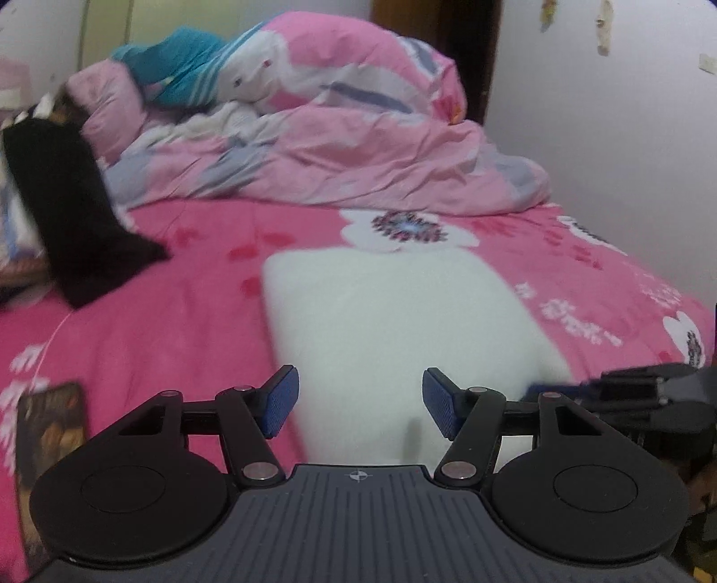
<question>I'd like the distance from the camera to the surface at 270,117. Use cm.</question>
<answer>Roughly 67.9 cm.</answer>
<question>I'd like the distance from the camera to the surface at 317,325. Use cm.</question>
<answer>Roughly 25.4 cm.</answer>
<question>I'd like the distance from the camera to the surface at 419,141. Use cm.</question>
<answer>Roughly 69.0 cm.</answer>
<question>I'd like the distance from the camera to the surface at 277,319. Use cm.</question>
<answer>Roughly 27.4 cm.</answer>
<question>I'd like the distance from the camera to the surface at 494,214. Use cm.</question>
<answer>Roughly 71.0 cm.</answer>
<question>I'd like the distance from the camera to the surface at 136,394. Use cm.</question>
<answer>Roughly 21.5 cm.</answer>
